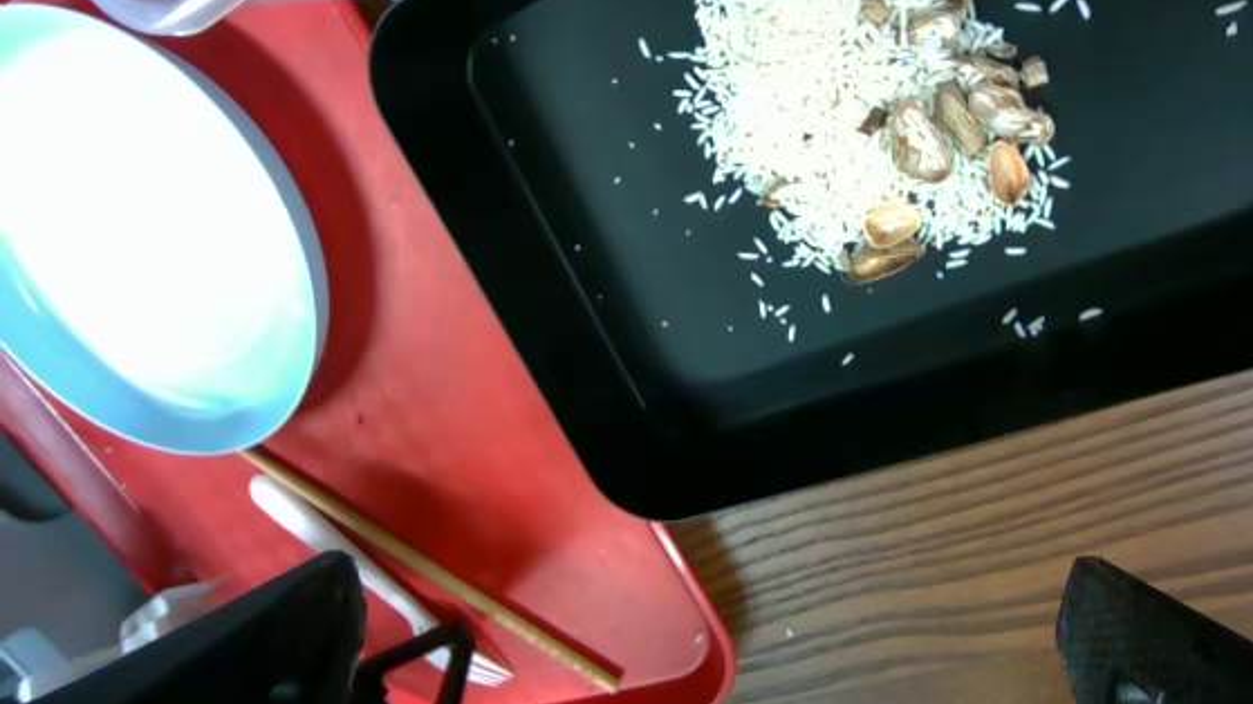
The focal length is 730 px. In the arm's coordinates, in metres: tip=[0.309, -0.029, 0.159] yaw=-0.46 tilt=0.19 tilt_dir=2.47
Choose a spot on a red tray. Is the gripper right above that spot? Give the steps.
Red tray: pixel (427, 436)
Where the gripper would land: (805, 245)
Offset right in the picture ~ -0.159 m
Offset up in the picture ~ -0.098 m
Picture right, in the arm's axes = (cos(yaw), sin(yaw)) = (cos(-0.46), sin(-0.46)) = (0.896, -0.444)
Picture up, in the arm's axes = (-sin(yaw), cos(yaw)) = (0.444, 0.896)
Move = offset right * picture right + offset up * picture up = -0.159 * (0.896, -0.444) + (-0.098) * (0.444, 0.896) = (-0.186, -0.017) m
Target = tip + move = (0.309, -0.029) + (-0.186, -0.017) = (0.123, -0.046) m
Length of the move = sqrt((-0.186)**2 + (-0.017)**2) = 0.187 m
Lined up (within 0.02 m)? 0.187 >= 0.02, so no
